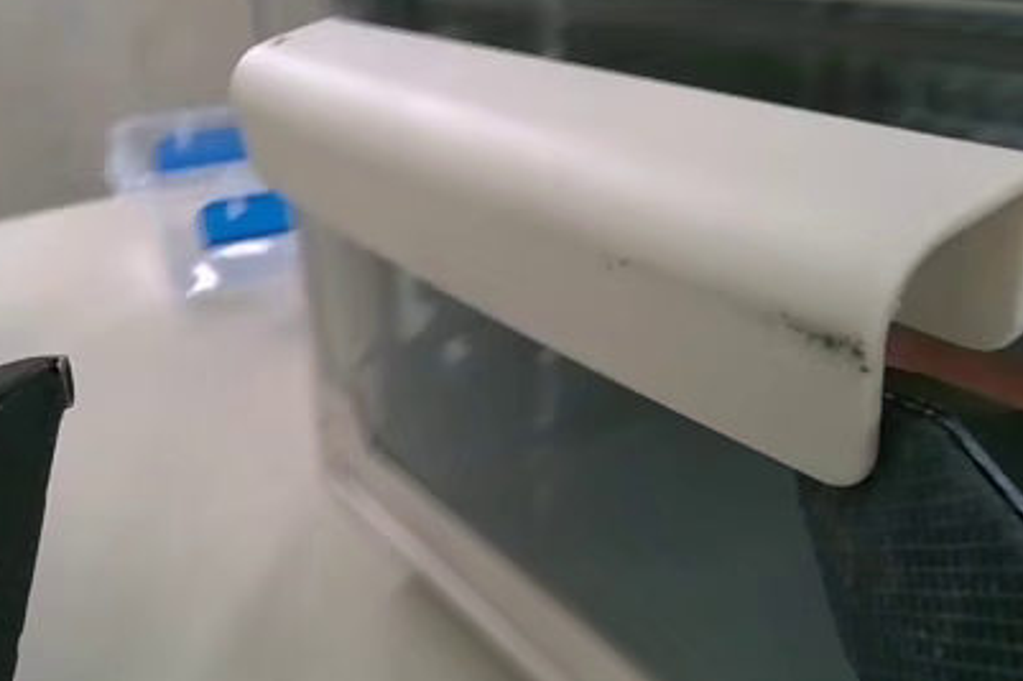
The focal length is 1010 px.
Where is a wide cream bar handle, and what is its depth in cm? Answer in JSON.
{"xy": [649, 228], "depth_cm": 9.6}
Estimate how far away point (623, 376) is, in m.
0.11
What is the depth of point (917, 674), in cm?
7.5
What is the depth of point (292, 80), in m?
0.16
